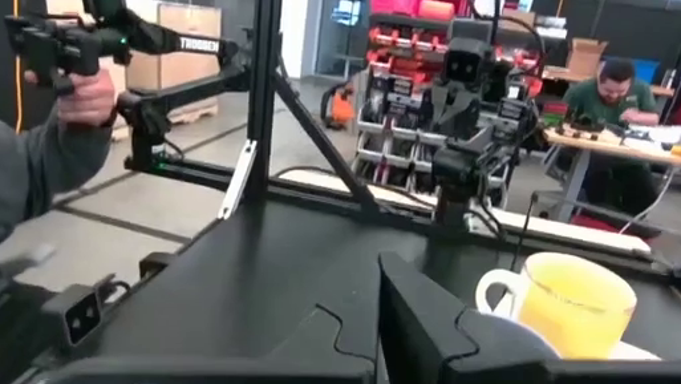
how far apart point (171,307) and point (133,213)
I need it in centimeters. 195.3cm.
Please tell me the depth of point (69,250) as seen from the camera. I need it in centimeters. 182.0cm.
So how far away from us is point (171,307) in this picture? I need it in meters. 0.473m.
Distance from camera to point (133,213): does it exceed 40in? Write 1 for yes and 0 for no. 1
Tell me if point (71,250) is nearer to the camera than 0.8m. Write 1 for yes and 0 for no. 0
